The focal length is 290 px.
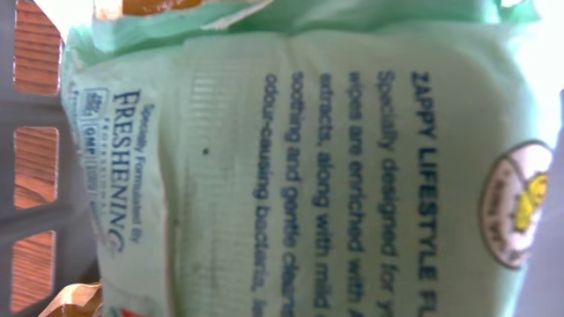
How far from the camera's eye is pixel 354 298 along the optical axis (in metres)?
0.05

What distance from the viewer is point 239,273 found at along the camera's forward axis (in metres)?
0.06

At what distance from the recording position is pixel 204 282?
5.7cm

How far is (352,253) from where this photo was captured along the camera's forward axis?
5.3 cm

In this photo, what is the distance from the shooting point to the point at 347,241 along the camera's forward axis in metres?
0.05

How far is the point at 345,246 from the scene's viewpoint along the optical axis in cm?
5.3

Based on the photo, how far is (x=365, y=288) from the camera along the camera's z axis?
0.05m
